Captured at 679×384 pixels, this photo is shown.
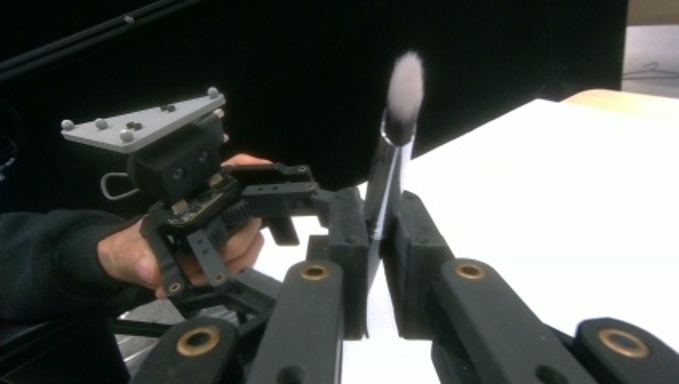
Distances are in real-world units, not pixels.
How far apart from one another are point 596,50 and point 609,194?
42.82 inches

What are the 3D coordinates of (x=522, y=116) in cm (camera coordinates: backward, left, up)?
(-50.6, -26.8, 11.1)

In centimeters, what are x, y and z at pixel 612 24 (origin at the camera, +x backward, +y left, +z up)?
(-107.7, -85.2, 52.1)

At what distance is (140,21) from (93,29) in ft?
0.42

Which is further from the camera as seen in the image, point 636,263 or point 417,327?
point 636,263

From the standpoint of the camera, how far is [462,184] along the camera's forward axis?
42.0 cm

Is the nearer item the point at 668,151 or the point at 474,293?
the point at 474,293

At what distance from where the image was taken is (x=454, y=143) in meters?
0.51

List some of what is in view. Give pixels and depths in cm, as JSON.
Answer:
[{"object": "pale bristles", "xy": [405, 85], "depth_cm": 6.9}]

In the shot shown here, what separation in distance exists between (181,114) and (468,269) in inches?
7.18

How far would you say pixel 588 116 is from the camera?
445mm

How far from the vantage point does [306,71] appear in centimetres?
104.8

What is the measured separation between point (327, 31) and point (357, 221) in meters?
1.04

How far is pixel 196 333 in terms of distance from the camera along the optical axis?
56mm

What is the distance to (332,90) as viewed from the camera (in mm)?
1083

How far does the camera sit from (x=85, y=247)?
287 millimetres

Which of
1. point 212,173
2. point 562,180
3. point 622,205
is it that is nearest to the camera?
point 212,173

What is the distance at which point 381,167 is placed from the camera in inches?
3.14
